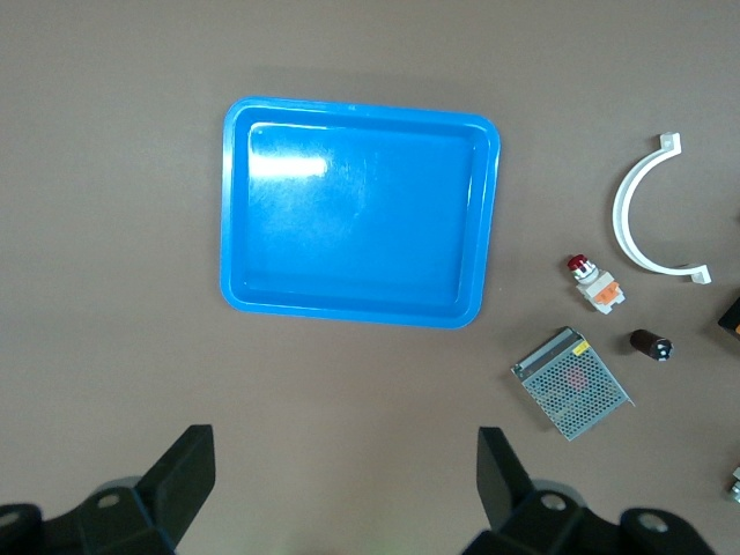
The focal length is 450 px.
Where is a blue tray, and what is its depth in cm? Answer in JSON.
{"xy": [359, 207], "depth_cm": 57.8}
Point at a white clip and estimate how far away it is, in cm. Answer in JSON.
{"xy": [668, 139], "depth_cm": 54.6}
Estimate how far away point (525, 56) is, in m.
0.545
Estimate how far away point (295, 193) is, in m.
0.575
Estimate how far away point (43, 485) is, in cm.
64.9
